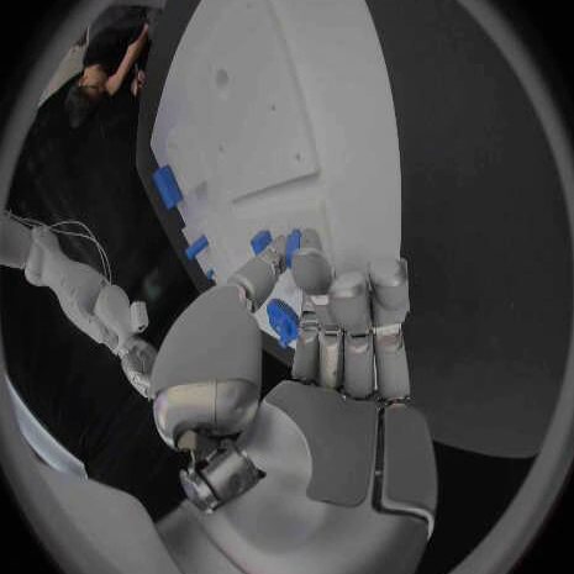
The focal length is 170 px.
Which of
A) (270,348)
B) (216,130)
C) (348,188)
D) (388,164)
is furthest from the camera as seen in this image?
(270,348)

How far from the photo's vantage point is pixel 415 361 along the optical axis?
0.141 meters

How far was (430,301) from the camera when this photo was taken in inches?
3.99

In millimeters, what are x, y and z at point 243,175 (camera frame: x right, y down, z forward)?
(-38, -79, 133)

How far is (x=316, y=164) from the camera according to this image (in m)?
0.096

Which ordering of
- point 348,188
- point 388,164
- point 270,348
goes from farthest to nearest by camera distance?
1. point 270,348
2. point 348,188
3. point 388,164

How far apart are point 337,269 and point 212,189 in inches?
6.62

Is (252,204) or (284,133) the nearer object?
(284,133)

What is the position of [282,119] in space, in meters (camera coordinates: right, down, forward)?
(-0.003, -0.085, 0.086)

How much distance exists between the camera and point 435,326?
0.351 ft

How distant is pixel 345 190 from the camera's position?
0.098 metres

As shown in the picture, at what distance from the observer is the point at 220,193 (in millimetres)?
180

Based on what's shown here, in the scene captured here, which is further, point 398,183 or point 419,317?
point 419,317

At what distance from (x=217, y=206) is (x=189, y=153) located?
6.7 centimetres

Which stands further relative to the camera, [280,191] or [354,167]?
[280,191]

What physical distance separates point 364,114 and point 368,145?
14mm

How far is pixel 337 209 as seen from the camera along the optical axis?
10.9cm

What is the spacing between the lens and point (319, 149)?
0.093 m

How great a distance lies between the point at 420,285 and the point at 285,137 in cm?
12.7

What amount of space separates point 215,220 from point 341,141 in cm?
19.4

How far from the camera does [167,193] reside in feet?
0.751

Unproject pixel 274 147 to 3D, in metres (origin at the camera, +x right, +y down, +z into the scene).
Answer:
(-0.009, -0.078, 0.101)

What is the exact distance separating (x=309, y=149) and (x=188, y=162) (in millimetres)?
159
